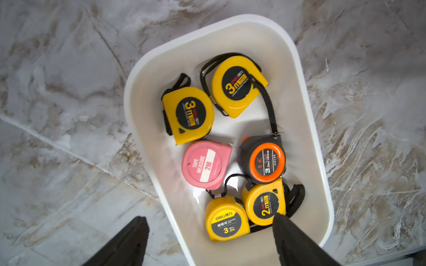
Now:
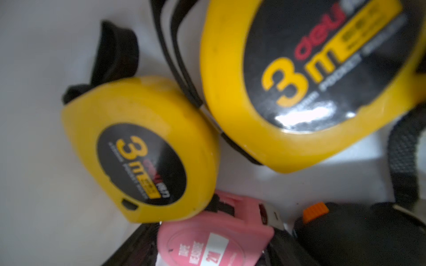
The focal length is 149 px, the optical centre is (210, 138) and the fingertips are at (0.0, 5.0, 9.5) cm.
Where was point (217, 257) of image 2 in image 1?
[210, 165]
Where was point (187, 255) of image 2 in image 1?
[196, 166]
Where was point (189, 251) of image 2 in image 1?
[198, 163]
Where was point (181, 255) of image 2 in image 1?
[193, 166]
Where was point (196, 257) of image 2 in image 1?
[200, 167]
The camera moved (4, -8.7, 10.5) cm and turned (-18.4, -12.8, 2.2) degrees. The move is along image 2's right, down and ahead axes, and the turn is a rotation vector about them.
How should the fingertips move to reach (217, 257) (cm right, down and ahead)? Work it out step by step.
Match in image 1: (210, 165)
Lens distortion: small
Corrected for the turn = (210, 165) rotated by (18.4, 12.8, -2.2) degrees = (244, 116)
Parallax in y = 116 − 257 = -141 px
Pixels from centre = 116 − 138 = -22 px
Depth = (focal length × move down − pixels from centre × move ahead) ÷ parallax = (149 × (-8.7) − (-22) × 10.5) ÷ (-141) = (-1296.3 − (-231)) ÷ (-141) = -1065.3 ÷ (-141) = 7.6 cm
Right of the camera ≈ 0.3 cm
Down from the camera ≈ 5.7 cm
From the fingertips = (right, down, depth) − fingertips = (0.3, 5.7, 7.6) − (0.0, 5.0, 9.5) = (0.3, 0.7, -1.9) cm
Between the fingers? yes
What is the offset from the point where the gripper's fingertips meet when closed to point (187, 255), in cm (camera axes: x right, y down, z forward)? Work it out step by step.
Match in image 1: (196, 166)
Lens distortion: small
Corrected for the turn = (196, 166) rotated by (18.4, 12.8, -2.2) degrees = (230, 117)
Parallax in y = 117 − 255 = -138 px
Pixels from centre = 117 − 138 = -21 px
Depth = (focal length × move down − pixels from centre × move ahead) ÷ parallax = (149 × (-8.7) − (-21) × 10.5) ÷ (-138) = (-1296.3 − (-220.5)) ÷ (-138) = -1075.8 ÷ (-138) = 7.8 cm
Right of the camera ≈ -1.2 cm
Down from the camera ≈ 5.7 cm
From the fingertips = (right, down, depth) − fingertips = (-1.2, 5.7, 7.8) − (0.0, 5.0, 9.5) = (-1.2, 0.7, -1.7) cm
Between the fingers? yes
